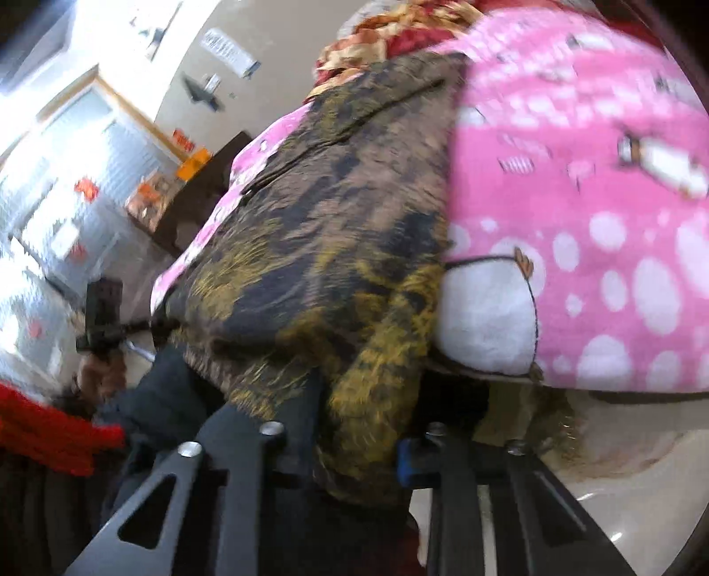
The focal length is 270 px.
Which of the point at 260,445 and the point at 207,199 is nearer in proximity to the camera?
the point at 260,445

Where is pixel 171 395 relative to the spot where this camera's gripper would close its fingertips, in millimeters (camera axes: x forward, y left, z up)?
(112, 200, -65)

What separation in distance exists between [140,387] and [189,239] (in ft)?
6.873

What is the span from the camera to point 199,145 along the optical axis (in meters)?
1.862

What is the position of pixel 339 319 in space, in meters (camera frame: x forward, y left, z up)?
(0.102, 0.004, -0.006)

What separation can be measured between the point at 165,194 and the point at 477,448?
2.608m

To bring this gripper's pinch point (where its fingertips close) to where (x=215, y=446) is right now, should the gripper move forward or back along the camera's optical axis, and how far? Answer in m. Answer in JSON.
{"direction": "back", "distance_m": 0.059}

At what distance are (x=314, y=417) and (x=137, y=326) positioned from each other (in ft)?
1.209

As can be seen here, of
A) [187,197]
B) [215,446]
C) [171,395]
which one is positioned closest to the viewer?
[215,446]

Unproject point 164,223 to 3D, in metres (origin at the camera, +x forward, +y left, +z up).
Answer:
(1.633, 1.406, 0.616)

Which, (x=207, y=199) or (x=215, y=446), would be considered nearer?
(x=215, y=446)

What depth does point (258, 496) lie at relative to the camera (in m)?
0.051

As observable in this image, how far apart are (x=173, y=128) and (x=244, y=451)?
2.786m

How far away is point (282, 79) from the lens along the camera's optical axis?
122.4 cm

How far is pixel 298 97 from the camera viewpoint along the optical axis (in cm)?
134.4

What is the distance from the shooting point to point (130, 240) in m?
1.691

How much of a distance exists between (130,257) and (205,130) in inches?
48.80

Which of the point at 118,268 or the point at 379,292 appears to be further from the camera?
the point at 118,268

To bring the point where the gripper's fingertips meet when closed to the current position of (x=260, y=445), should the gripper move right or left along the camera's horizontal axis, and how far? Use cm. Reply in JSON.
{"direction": "left", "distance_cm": 2.8}

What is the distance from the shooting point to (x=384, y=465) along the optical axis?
88 millimetres

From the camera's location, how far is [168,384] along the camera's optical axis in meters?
0.250

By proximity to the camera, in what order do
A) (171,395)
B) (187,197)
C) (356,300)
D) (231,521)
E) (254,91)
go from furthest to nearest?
(187,197) > (254,91) > (171,395) > (356,300) > (231,521)

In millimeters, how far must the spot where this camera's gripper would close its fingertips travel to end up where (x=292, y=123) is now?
619

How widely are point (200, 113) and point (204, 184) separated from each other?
0.693m

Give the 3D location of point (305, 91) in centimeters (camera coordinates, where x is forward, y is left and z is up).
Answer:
(129.4, 28.0, 132.6)

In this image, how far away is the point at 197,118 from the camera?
1580mm

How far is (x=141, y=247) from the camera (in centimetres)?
177.7
